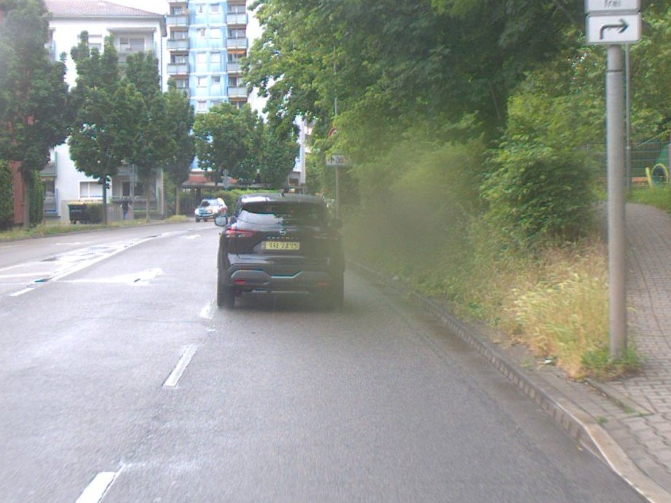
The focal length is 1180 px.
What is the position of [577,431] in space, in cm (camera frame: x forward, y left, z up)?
(789, -161, -114)

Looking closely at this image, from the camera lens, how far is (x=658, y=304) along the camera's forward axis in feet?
40.5

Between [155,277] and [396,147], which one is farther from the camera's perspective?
[396,147]

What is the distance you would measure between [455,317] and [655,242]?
10.9ft

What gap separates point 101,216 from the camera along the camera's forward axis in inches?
2999

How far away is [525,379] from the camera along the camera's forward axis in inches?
397

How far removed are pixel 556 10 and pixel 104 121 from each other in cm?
5271

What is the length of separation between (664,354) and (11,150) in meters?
47.4

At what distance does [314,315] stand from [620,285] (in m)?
5.18

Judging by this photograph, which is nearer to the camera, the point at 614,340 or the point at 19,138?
the point at 614,340

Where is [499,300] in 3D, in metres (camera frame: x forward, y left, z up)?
(14.10, -1.95, -0.55)

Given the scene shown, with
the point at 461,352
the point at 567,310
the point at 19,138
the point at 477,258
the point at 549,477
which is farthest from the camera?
the point at 19,138

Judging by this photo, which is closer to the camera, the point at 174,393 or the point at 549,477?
the point at 549,477

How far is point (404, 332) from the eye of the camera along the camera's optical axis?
1399cm

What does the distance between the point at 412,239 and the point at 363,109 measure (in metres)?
11.9

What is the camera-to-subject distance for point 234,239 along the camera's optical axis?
15.9 metres

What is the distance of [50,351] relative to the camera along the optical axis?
38.8 ft

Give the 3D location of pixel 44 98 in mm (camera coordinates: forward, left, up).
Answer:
(53384, 13225, 6650)

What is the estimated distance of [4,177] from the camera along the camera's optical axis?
2254 inches

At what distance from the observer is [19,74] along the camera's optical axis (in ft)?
177

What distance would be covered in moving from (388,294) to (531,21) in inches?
191

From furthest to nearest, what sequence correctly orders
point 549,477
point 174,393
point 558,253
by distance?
1. point 558,253
2. point 174,393
3. point 549,477

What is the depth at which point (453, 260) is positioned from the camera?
18705 mm
